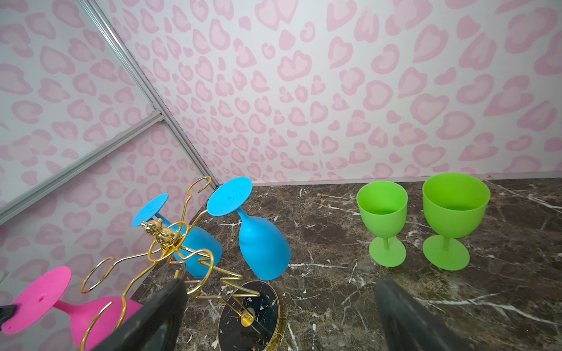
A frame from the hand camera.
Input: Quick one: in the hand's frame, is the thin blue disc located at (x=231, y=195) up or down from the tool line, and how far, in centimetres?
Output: In gripper coordinates, the vertical correction needed to align with the thin blue disc located at (x=231, y=195) is 7.3 centimetres down.
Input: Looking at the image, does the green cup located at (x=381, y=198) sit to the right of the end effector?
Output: Yes
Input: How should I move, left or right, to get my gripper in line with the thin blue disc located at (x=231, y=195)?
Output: Left.
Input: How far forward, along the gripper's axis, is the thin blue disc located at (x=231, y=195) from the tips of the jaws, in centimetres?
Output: 19.7 centimetres.
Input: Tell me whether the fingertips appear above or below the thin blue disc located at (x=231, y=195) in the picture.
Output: The fingertips appear below the thin blue disc located at (x=231, y=195) in the picture.
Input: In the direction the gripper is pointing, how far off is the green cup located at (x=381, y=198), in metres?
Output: The green cup located at (x=381, y=198) is 0.276 metres ahead.
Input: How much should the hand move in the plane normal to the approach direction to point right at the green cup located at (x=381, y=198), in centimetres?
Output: The alignment correction needed for the green cup located at (x=381, y=198) in the end effector's frame is 21.3 centimetres right and 13.0 centimetres down.
